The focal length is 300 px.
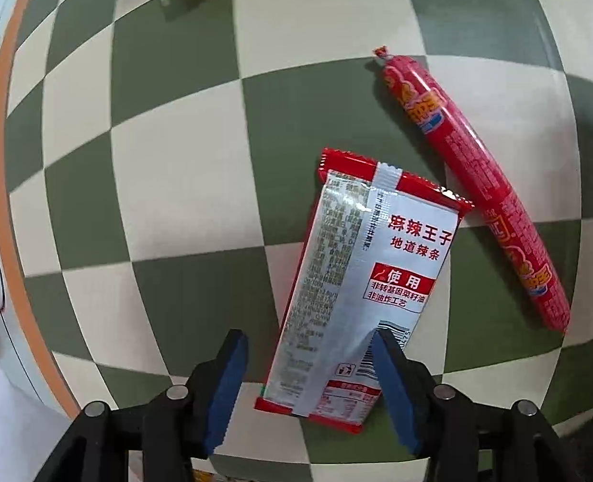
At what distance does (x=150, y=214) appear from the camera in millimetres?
139

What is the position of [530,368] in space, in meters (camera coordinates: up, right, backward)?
(-0.074, 0.139, -0.121)

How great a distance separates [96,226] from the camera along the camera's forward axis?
0.485 feet

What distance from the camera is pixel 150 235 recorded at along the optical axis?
0.466 feet

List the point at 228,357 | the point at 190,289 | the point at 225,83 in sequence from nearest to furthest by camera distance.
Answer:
the point at 228,357
the point at 225,83
the point at 190,289

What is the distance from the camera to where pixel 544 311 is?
0.102 m

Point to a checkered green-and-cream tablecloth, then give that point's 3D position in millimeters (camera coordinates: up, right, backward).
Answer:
[172,181], at (29, -61, -134)

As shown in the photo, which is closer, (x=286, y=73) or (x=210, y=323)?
(x=286, y=73)

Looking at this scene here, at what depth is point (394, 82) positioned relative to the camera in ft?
0.326

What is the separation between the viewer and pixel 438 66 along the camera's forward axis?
0.333 ft

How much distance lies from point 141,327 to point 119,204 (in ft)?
0.244

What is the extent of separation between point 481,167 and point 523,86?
58mm

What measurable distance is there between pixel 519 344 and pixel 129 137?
0.239 metres

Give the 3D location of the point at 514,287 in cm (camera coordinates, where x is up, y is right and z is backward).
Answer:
(-2.1, 10.7, -11.4)

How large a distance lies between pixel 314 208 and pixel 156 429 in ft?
0.310

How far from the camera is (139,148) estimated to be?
133 millimetres

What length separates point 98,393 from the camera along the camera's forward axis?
0.186m

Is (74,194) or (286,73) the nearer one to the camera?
(286,73)
